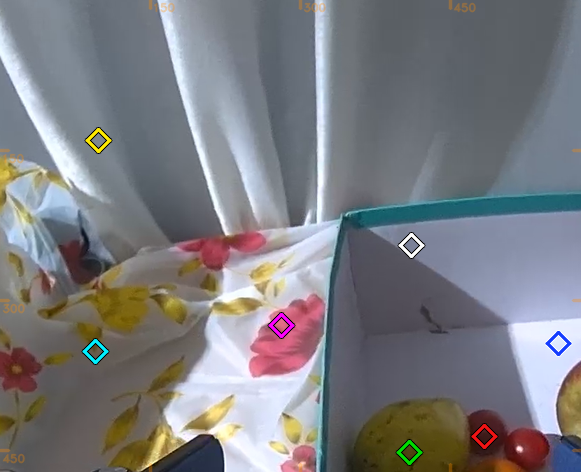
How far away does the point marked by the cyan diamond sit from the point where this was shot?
roughly 404 millimetres
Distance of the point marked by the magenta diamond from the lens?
roughly 413 millimetres
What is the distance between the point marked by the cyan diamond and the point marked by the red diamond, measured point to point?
roughly 305 millimetres
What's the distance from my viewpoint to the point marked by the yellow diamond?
roughly 474 millimetres
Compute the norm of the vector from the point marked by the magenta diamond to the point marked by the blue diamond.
roughly 213 millimetres
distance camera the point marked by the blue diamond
roughly 333 millimetres
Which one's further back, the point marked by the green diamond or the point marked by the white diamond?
the point marked by the white diamond
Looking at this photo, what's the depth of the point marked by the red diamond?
roughly 269 millimetres
